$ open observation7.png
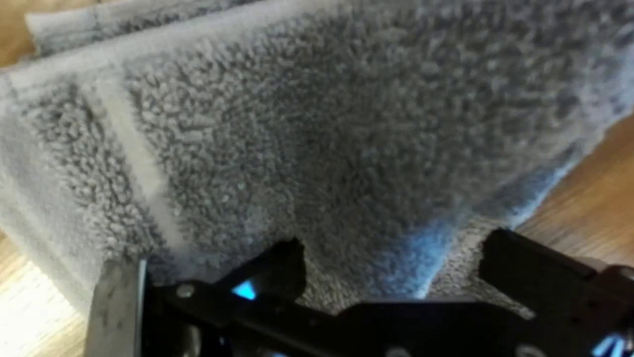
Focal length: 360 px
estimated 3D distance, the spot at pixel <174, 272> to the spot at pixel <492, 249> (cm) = 11.8
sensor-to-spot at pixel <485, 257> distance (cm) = 15.0
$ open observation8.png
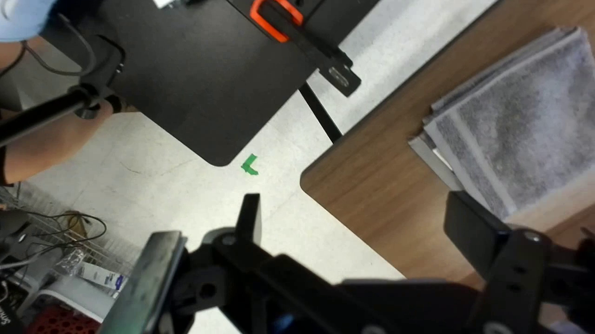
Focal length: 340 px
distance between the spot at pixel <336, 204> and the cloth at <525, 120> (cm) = 23.4
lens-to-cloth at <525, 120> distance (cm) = 37.1
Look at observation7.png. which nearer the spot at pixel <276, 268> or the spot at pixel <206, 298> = spot at pixel <206, 298>
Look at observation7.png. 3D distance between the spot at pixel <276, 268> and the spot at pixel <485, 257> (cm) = 8.9
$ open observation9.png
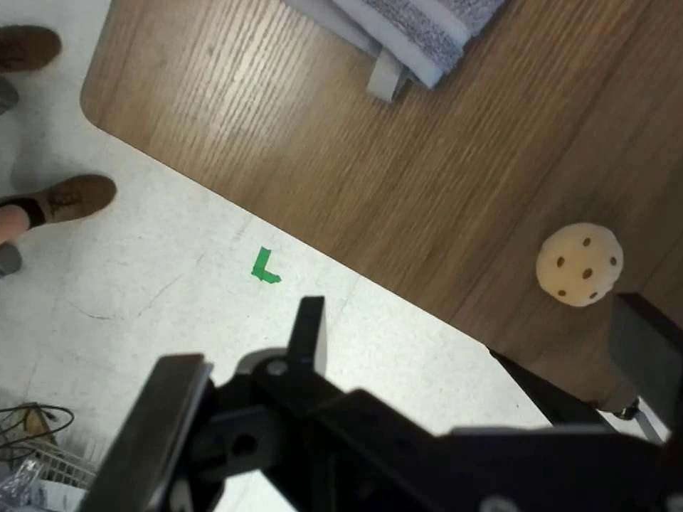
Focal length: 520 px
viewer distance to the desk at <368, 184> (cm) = 35.5
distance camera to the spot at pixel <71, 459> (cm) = 136.9
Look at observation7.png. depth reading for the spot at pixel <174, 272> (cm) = 10.3
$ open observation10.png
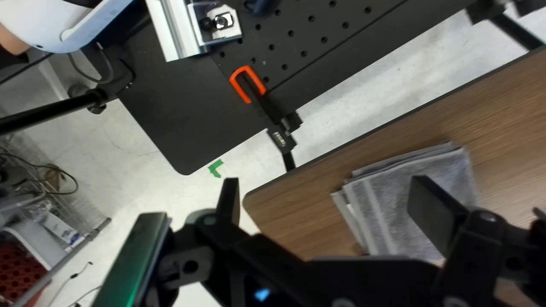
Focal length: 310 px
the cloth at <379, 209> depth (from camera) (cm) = 45.8
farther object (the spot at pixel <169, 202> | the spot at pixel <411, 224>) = spot at pixel <169, 202>
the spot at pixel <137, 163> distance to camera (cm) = 131.9
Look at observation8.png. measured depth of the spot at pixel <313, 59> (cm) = 25.2
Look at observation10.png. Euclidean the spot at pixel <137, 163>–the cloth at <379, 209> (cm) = 112.5
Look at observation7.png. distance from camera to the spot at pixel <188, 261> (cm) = 13.2
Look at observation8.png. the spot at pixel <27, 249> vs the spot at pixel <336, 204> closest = spot at pixel <336, 204>
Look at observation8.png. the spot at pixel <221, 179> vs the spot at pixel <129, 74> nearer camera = spot at pixel <129, 74>
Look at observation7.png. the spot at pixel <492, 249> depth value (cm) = 14.5
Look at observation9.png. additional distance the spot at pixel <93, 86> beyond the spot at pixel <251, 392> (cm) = 25.8
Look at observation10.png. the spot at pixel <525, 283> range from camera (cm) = 11.3
